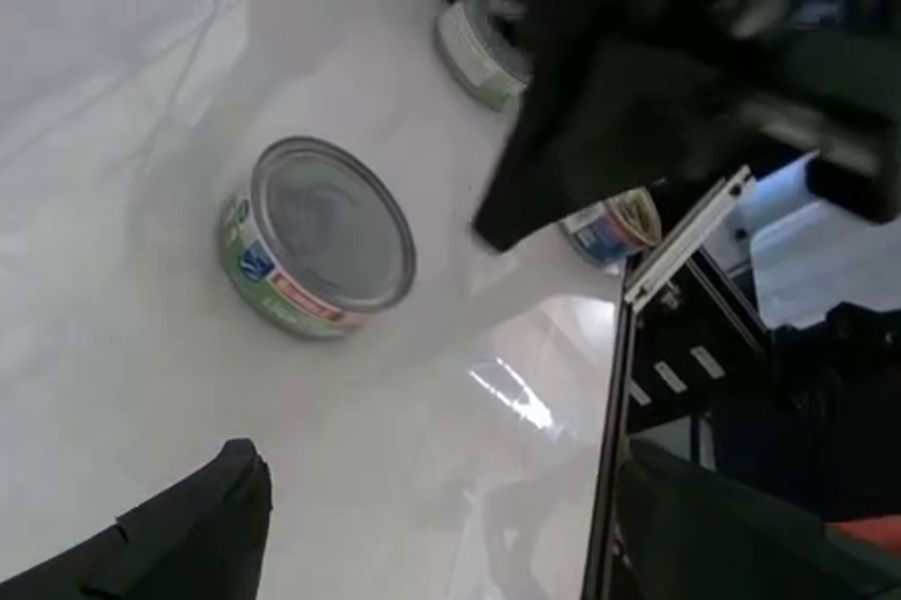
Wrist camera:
How far should the fingers shift up or down, in the wrist frame, to be in line with the can seen at (x=317, y=250)?
up 0.009 m
With 0.09 m more along my pointing direction, would I still be short of the can seen at (x=317, y=250)?
yes
Do I correct left or right to get aligned with the can seen at (x=317, y=250)?
left
